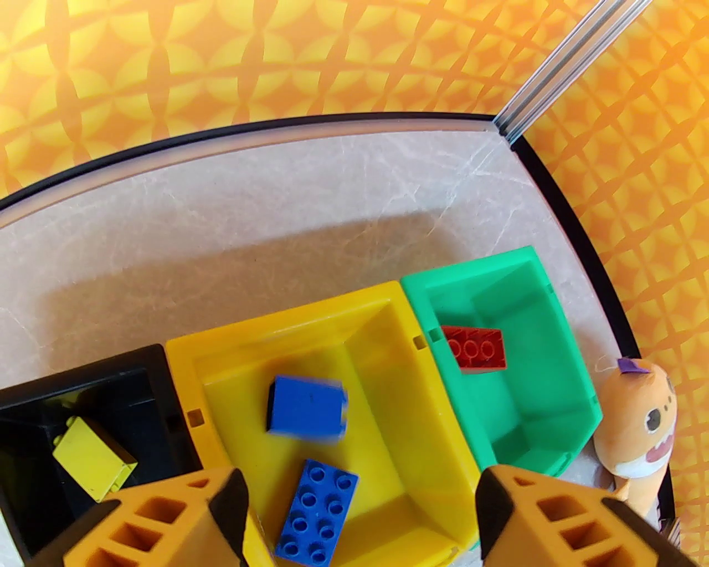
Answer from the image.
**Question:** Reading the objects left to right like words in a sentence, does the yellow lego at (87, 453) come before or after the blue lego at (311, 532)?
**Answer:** before

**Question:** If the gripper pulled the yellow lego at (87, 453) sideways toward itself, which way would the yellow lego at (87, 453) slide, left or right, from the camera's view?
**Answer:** right

